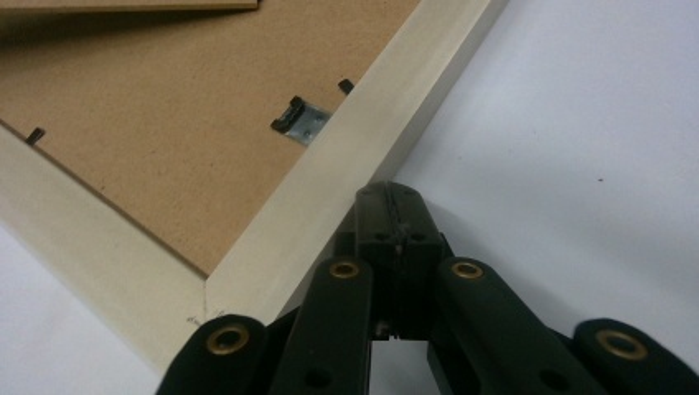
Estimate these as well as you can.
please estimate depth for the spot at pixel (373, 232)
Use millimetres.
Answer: approximately 78mm
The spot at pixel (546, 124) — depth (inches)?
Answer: approximately 4.8in
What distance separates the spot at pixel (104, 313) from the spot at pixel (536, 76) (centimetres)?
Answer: approximately 16.4cm
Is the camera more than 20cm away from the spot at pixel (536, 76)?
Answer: no
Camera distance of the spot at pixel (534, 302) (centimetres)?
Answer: approximately 10.0cm
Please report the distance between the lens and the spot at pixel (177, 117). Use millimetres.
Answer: approximately 167mm
